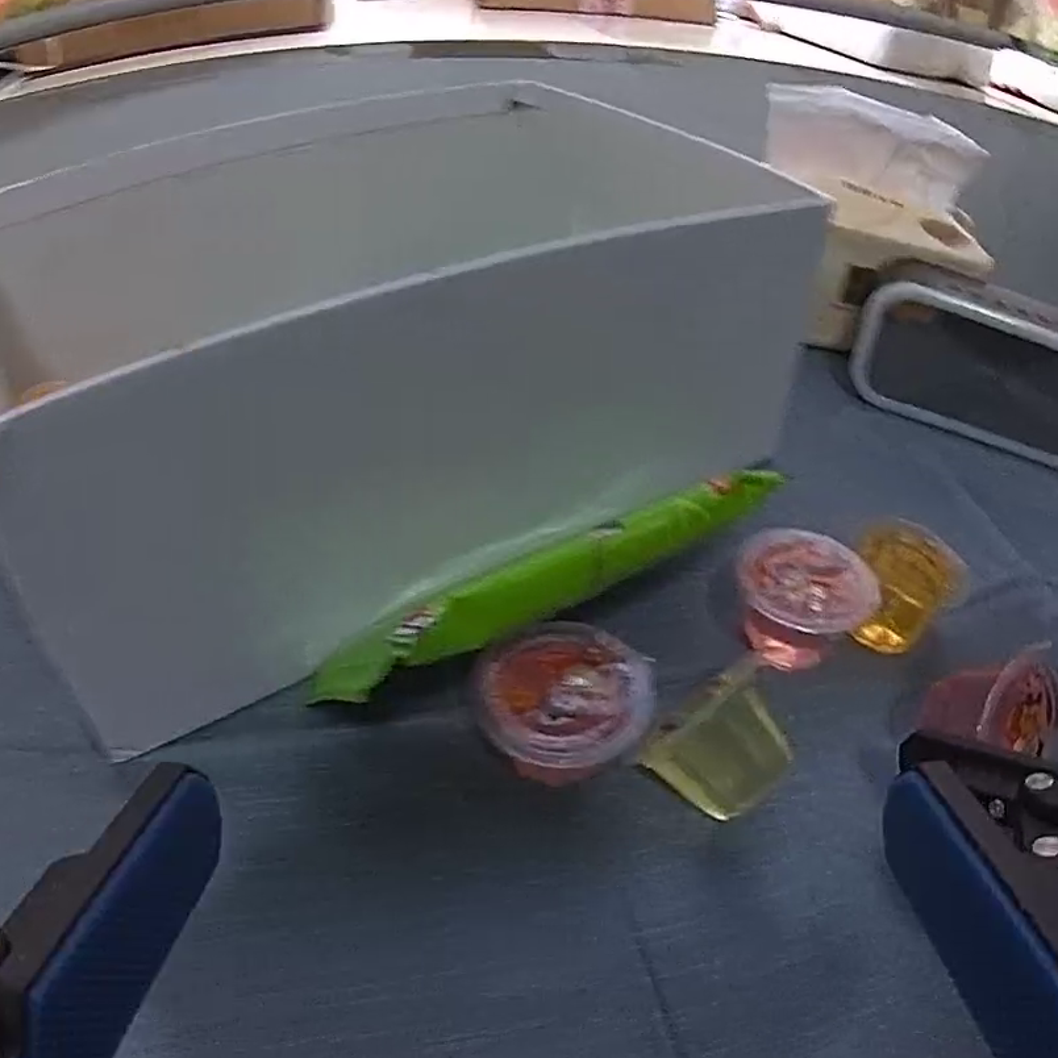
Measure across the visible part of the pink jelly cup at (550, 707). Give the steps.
Physical span ≈ 4.8 cm
Edges: (483, 730), (653, 673)
Apparent span = √((653 - 483)² + (730 - 673)²) = 179 px
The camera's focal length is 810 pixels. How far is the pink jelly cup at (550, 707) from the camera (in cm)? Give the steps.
Distance from the camera = focal length × physical span / apparent span = 810 × 4.8 / 179 = 21.7 cm
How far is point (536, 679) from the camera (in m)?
0.213
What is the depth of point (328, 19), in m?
0.470
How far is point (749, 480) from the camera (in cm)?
23.6
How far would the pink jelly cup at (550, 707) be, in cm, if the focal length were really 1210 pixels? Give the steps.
Distance from the camera = focal length × physical span / apparent span = 1210 × 4.8 / 179 = 32.4 cm
